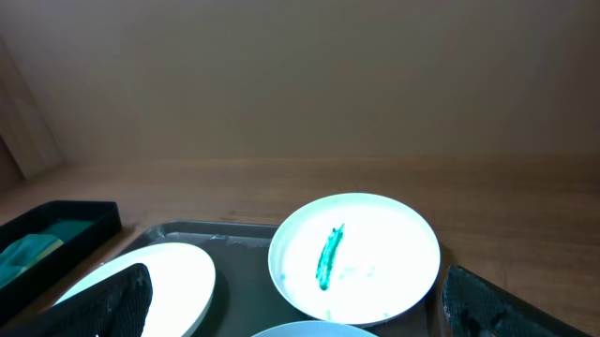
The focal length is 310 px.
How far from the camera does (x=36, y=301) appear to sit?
0.377m

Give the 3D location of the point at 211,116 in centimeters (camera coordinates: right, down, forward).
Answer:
(-19.5, -11.6, 69.1)

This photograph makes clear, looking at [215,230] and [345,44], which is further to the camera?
[345,44]

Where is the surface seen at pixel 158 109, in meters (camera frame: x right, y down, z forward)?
(-0.332, -0.138, 0.728)

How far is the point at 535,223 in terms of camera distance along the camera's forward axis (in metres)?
0.368

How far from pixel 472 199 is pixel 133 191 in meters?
0.631

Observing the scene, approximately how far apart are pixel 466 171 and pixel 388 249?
25.2 centimetres

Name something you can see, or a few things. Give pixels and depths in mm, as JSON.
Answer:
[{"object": "tray", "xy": [242, 252], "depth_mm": 400}, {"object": "plates", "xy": [376, 253], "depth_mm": 345}, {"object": "table", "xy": [487, 196], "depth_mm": 435}]

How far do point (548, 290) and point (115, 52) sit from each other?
856 mm

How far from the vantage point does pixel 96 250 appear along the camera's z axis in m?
0.458

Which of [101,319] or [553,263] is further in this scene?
[553,263]

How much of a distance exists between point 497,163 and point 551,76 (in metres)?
0.153

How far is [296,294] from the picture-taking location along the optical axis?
1.022ft

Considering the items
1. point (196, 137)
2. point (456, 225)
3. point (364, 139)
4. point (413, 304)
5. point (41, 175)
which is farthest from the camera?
point (41, 175)

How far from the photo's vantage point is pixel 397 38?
0.509m

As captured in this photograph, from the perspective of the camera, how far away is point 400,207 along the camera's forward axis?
0.377 meters

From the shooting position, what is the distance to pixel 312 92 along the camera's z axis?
594 millimetres

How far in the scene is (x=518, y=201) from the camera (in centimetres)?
41.3
